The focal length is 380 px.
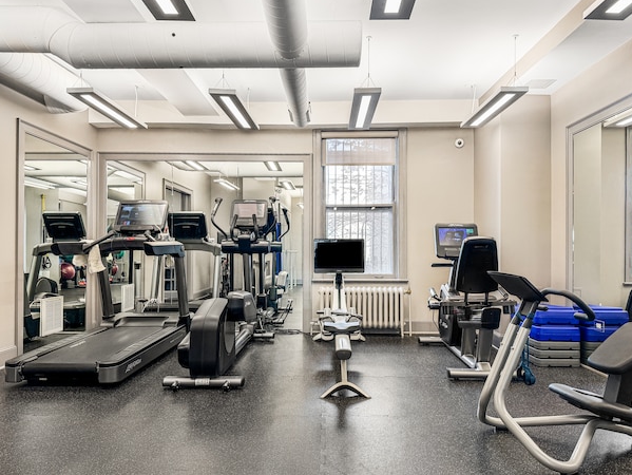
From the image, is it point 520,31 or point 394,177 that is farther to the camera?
point 394,177

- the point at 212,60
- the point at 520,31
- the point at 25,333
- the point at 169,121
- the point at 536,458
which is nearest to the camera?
the point at 536,458

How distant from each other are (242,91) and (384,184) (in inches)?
101

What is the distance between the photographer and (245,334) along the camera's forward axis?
489 cm

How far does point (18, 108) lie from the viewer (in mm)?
4428

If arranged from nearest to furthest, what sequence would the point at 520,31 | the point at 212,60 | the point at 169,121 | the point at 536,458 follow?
the point at 536,458
the point at 212,60
the point at 520,31
the point at 169,121

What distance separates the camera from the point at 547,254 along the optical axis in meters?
4.87

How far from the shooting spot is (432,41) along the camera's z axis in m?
3.98

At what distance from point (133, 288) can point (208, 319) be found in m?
3.23

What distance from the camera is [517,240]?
4.85 metres

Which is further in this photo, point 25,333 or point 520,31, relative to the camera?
point 25,333

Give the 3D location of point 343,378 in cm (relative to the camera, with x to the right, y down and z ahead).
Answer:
(25, 127, 336)

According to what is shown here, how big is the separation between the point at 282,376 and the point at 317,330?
6.16 ft

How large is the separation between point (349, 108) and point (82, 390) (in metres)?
4.80

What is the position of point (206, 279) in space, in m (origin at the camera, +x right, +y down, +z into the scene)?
(-1.89, 0.72, 6.49)

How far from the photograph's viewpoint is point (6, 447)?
2.55m

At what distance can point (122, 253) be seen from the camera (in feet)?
19.7

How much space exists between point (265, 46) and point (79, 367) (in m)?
3.36

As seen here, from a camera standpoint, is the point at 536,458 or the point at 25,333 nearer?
the point at 536,458

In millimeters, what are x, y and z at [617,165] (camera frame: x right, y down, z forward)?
(3253, -779, 4006)

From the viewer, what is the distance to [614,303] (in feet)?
13.7

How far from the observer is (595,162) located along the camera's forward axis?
14.1ft

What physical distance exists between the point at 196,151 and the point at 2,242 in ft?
9.04
